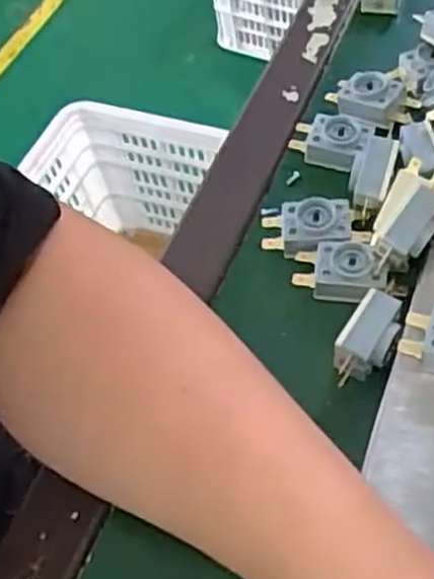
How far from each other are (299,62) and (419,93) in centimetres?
9.1

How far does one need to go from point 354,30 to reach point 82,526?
1.205 feet

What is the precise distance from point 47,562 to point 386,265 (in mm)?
204

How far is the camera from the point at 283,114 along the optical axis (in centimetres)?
47.1

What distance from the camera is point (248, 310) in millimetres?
386

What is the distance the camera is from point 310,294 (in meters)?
0.390

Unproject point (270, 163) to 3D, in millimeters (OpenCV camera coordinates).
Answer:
(33, -77, 448)

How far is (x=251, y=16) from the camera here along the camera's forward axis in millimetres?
1633

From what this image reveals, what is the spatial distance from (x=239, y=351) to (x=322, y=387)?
0.067 metres

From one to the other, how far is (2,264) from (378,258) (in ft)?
0.590

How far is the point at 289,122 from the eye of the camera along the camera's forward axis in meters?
0.467

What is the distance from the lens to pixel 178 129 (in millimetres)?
1143

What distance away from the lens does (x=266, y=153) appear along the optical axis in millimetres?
451

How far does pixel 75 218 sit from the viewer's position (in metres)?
0.349

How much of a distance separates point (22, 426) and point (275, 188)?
0.625ft

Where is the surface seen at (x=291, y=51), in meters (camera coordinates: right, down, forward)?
(0.051, -0.165, 0.500)

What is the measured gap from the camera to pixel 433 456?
31.3 centimetres

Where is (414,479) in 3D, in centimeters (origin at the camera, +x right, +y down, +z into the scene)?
(8.3, 7.9, 31.1)
